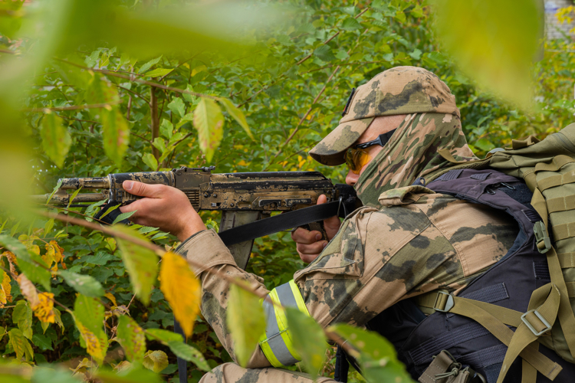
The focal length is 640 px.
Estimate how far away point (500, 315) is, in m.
0.98
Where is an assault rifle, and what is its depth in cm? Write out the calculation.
Position in the image: (228, 198)
Opposite edges: (35, 196), (359, 205)
Apparent size = √((359 − 35)² + (205 − 196)²) = 324 px
Actual size ≈ 68.8 cm
Depth = focal length × actual size / apparent size = 640 × 68.8 / 324 = 135.9 cm
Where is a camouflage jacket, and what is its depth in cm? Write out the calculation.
Position in the image: (374, 260)
Opposite edges: (204, 296), (517, 227)
Apparent size = √((517 − 204)² + (296 − 227)²) = 321 px
Actual size ≈ 52.5 cm
Depth = focal length × actual size / apparent size = 640 × 52.5 / 321 = 104.7 cm
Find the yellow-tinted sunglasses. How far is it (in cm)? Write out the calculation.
Position in the image: (361, 155)
Opposite edges: (347, 165), (394, 129)
Apparent size = √((394 − 347)² + (165 − 129)²) = 59 px
Actual size ≈ 12.1 cm
Depth = focal length × actual size / apparent size = 640 × 12.1 / 59 = 131.3 cm
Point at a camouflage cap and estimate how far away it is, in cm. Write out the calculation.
Position in the image: (385, 103)
Opposite edges: (310, 151), (438, 77)
Apparent size = √((438 − 310)² + (151 − 77)²) = 148 px
Actual size ≈ 29.2 cm
Depth = focal length × actual size / apparent size = 640 × 29.2 / 148 = 126.3 cm
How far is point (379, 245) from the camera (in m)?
1.05
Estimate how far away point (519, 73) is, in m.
0.48
